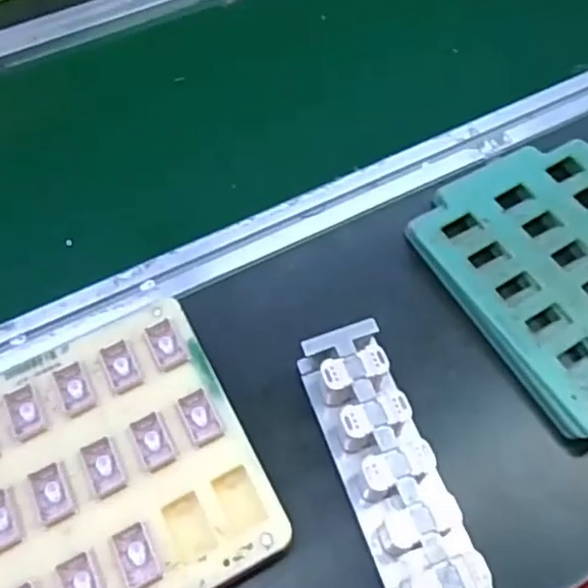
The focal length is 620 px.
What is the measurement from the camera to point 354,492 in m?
0.412

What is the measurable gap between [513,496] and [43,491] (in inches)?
11.54

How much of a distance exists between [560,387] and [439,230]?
5.69 inches

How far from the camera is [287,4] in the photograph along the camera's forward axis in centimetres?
68.8

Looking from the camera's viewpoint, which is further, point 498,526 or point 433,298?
point 433,298

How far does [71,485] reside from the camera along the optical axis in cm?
37.4

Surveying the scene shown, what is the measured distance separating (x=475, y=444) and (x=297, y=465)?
0.402 ft

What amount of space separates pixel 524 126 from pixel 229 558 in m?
0.443

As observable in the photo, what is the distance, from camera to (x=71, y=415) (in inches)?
15.49

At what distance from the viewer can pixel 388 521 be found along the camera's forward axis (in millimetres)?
403

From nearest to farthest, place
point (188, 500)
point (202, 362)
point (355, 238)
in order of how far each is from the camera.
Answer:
point (188, 500) → point (202, 362) → point (355, 238)

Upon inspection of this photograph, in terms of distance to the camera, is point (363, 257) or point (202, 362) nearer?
point (202, 362)

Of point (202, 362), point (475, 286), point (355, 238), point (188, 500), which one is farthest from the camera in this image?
point (355, 238)

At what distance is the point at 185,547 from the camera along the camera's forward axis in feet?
1.183

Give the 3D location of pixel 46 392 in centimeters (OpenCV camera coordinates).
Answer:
(-15.9, 6.3, 39.9)

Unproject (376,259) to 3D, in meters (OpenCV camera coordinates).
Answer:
(0.067, -0.029, 0.506)

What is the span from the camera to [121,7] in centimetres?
67.0

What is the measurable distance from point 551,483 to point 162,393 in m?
0.261

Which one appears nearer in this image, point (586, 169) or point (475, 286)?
point (475, 286)

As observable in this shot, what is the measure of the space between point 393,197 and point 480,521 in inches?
10.31

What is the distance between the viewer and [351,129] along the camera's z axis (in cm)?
78.0

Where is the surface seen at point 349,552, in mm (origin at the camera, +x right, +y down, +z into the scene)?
(34, 163, 407)

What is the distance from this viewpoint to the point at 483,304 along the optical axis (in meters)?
0.462
